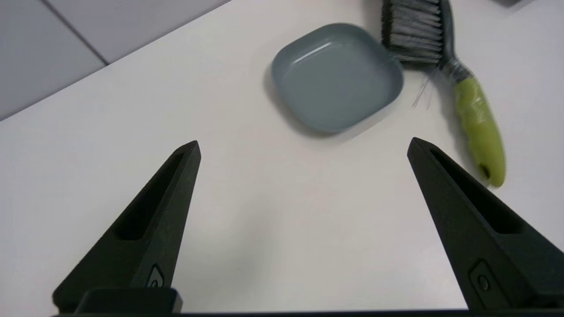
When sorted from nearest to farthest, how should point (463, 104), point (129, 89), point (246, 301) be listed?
point (246, 301), point (463, 104), point (129, 89)

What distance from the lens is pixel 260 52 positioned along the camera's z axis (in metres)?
0.39

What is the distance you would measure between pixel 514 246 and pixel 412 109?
0.28 m

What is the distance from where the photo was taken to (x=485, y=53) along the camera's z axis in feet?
1.13

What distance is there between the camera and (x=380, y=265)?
27.0cm

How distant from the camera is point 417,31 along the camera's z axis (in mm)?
329

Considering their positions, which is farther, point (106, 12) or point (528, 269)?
point (106, 12)

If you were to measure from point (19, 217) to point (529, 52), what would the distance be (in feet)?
2.08

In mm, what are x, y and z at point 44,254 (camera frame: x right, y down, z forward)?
(-266, 101, 310)

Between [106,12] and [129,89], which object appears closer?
[106,12]

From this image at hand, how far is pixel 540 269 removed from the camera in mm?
64

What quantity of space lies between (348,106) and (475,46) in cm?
18.1

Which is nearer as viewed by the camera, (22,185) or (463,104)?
(463,104)

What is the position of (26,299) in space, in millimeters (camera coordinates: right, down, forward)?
(-270, 143, 294)

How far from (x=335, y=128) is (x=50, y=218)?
344 mm

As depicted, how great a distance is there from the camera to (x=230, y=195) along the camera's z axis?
31.3 centimetres

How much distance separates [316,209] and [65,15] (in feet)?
1.19

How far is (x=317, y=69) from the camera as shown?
1.166ft

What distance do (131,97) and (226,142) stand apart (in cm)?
15.6

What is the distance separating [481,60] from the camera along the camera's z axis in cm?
34.1

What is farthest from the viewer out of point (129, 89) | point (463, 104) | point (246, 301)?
point (129, 89)

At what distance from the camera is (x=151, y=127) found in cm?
35.8

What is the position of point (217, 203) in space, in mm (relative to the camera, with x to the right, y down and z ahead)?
(-75, 45, 311)
